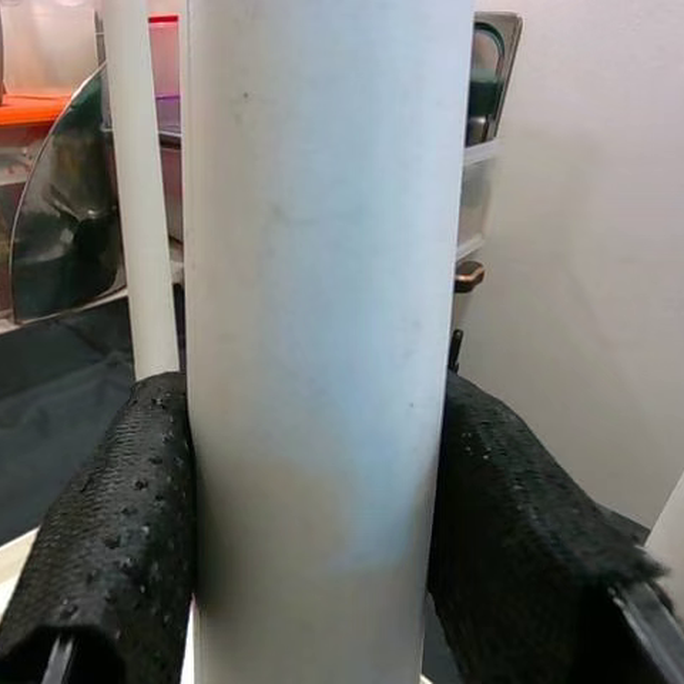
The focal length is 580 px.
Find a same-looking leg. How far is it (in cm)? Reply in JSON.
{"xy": [325, 285], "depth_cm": 6.3}
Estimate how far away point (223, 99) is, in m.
0.064
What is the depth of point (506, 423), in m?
0.071
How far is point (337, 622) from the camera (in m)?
0.073
